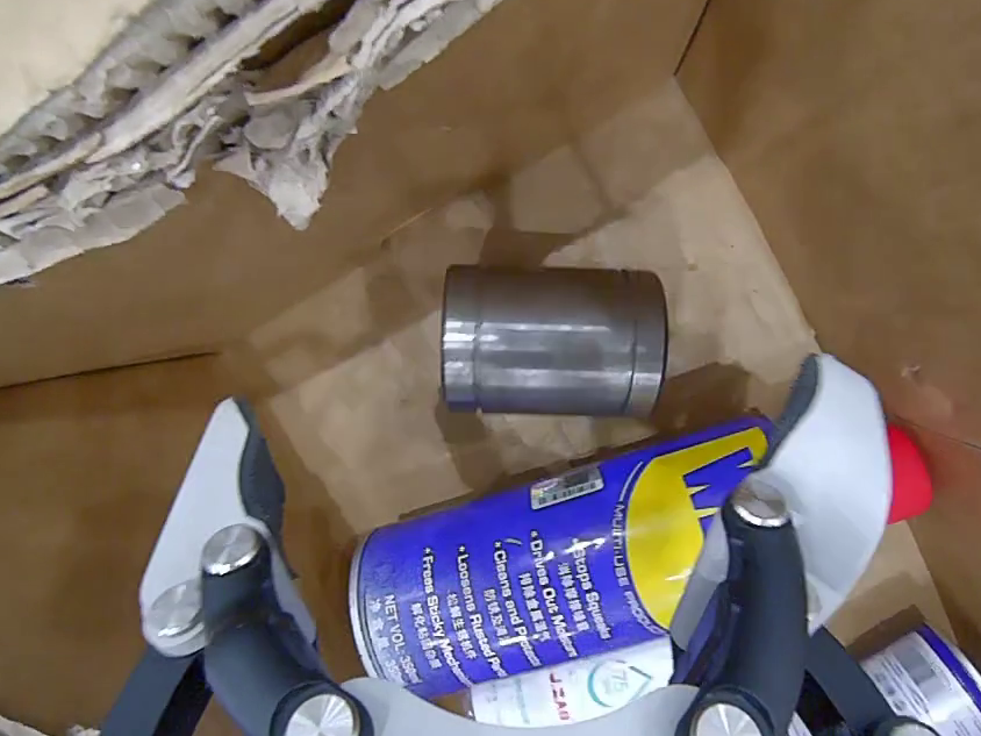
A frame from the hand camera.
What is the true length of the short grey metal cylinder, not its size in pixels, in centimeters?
7.2 centimetres

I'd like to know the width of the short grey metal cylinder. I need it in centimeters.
4.9 centimetres

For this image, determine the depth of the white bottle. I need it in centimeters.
20.3 centimetres

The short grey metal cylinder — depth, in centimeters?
17.7 centimetres

